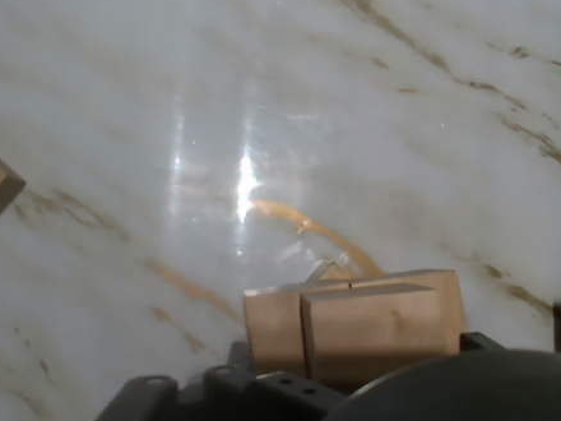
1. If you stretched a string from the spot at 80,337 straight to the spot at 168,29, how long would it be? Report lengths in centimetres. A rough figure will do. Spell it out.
twenty centimetres
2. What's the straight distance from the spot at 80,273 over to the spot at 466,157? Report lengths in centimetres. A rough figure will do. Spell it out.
twenty-five centimetres
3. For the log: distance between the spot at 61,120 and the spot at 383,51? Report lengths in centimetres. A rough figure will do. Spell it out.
twenty-one centimetres
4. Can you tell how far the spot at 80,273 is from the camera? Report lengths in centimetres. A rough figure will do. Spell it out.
thirty-five centimetres
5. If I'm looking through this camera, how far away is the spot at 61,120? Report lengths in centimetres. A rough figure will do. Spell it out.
thirty-six centimetres
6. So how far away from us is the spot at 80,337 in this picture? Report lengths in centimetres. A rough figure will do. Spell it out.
thirty-five centimetres
